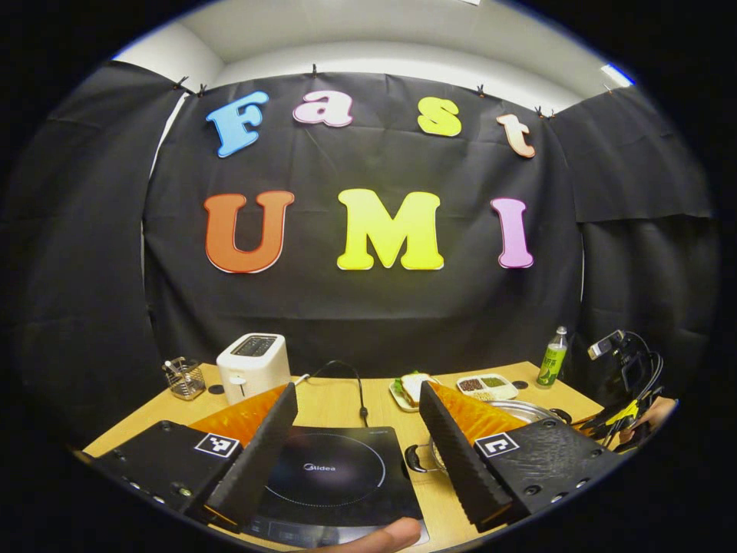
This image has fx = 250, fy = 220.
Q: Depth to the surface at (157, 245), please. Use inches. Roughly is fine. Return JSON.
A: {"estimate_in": 24}
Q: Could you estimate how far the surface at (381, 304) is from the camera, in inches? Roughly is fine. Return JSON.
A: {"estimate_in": 30}
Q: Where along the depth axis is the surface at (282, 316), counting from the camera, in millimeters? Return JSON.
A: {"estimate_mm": 718}
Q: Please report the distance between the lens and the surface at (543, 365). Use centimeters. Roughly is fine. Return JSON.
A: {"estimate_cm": 49}
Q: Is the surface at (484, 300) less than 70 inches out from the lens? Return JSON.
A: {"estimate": true}
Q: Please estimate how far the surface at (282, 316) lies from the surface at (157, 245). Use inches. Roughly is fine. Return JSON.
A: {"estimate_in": 22}
